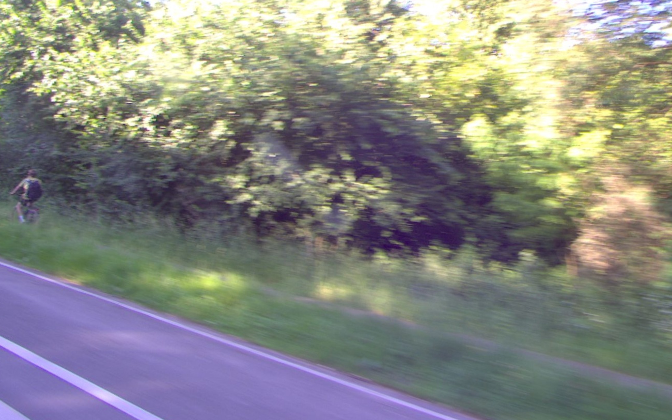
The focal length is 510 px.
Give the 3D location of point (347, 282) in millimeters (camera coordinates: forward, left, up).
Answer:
(11005, -274, -1515)

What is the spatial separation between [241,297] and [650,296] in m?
7.13

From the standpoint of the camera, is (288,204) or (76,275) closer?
(76,275)

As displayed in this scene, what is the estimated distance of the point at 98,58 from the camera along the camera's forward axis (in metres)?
16.7

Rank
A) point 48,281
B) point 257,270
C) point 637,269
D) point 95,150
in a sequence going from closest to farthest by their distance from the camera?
point 48,281, point 637,269, point 257,270, point 95,150

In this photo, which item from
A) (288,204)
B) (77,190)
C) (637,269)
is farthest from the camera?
(77,190)

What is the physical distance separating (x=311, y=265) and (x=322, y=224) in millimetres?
1872

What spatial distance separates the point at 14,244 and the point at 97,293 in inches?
172

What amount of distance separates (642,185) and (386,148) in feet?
21.1

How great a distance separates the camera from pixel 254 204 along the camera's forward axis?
45.6 ft

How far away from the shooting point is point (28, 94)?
19.6 metres

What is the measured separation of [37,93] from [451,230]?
1333cm

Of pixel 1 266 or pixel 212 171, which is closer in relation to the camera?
pixel 1 266

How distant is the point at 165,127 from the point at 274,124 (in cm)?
619

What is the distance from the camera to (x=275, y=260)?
39.6ft

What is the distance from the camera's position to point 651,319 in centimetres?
813

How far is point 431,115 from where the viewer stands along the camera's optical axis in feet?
42.0

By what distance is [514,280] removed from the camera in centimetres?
1094

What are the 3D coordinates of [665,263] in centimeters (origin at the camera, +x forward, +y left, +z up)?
(948, -658, -101)

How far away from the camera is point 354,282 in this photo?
35.7 ft

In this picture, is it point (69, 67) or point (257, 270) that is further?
point (69, 67)

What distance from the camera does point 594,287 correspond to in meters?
8.98

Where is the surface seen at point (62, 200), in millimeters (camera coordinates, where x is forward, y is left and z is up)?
(20583, 10188, 336)
